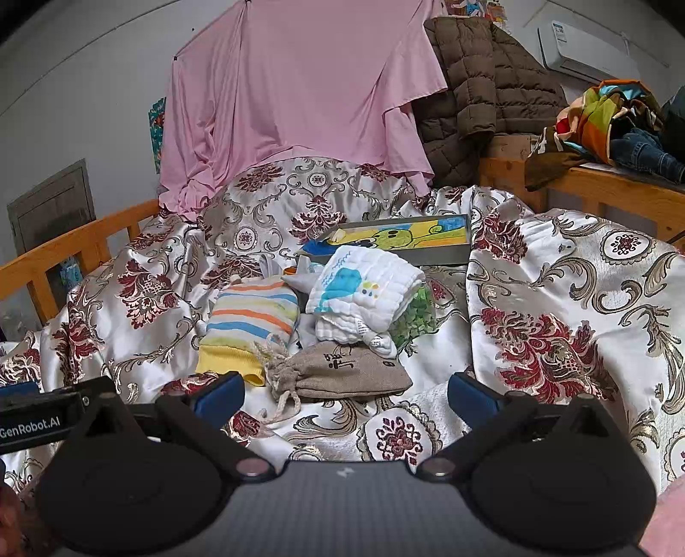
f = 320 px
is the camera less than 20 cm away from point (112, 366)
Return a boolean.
false
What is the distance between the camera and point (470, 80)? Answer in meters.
0.718 m
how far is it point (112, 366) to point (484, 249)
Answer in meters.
0.580 m
